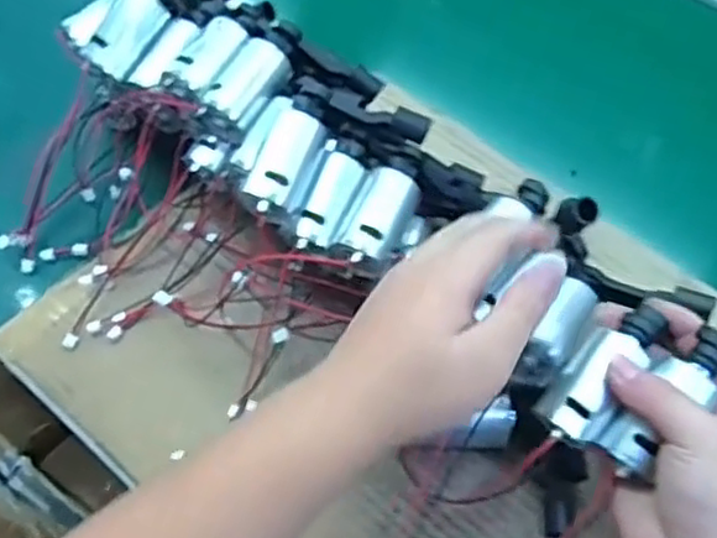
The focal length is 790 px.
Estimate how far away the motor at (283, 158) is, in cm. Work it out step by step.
Edge pixels: (308, 111), (261, 212)
True size: about 6.5 cm
Apparent size = sqrt((308 - 261)^2 + (212 - 111)^2) = 111 px
Distance = focal length * true size / apparent size = 790 * 6.5 / 111 = 46.3 cm
